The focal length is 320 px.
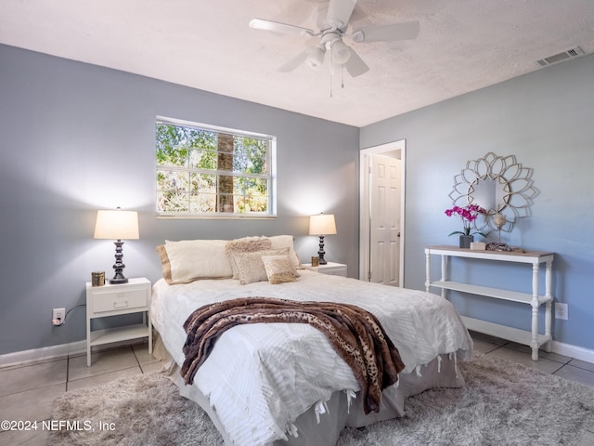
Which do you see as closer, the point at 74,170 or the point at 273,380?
the point at 273,380

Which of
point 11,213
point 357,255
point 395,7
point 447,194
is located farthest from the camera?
point 357,255

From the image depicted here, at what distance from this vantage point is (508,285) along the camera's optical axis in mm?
3242

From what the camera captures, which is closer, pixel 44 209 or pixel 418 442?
pixel 418 442

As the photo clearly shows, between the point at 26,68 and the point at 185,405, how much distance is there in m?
2.95

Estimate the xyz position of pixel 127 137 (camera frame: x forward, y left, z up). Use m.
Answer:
(3.07, 1.63, 0.82)

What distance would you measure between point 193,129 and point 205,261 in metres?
1.56

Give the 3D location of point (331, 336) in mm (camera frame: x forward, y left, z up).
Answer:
(1612, -175, -573)

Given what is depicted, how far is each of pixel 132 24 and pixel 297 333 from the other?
2424mm

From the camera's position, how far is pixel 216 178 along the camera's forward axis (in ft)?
12.1

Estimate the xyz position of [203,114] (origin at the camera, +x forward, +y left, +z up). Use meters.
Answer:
(3.49, 1.02, 1.18)

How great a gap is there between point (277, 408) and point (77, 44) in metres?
3.05

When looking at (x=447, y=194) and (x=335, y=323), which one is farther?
(x=447, y=194)

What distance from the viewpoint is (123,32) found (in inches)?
95.1

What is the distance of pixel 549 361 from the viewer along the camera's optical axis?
107 inches

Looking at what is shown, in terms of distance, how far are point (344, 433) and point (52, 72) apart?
3.54 meters

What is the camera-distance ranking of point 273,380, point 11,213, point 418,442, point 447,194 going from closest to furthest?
point 273,380 < point 418,442 < point 11,213 < point 447,194

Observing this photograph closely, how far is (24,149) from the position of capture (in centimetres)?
264

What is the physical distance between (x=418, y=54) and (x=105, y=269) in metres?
3.37

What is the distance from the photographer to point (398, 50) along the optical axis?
2.66 m

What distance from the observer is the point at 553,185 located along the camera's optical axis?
294cm

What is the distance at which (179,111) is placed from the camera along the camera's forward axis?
3.35 m

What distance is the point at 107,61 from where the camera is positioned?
286cm
